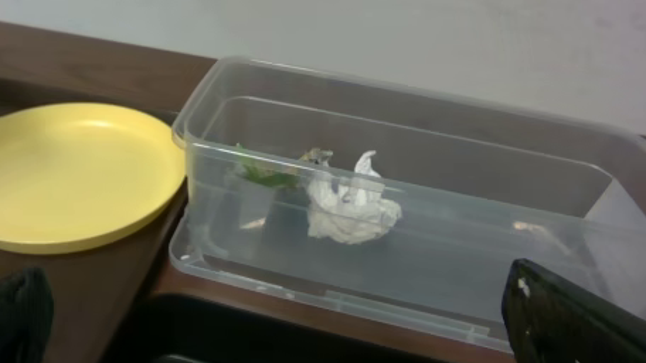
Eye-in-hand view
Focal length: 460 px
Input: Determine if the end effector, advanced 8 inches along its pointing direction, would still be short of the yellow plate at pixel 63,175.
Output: yes
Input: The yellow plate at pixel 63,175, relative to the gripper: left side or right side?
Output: Left.
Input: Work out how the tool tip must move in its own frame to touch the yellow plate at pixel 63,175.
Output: Left 6.6 inches, then down 4.4 inches, then forward 9.9 inches.
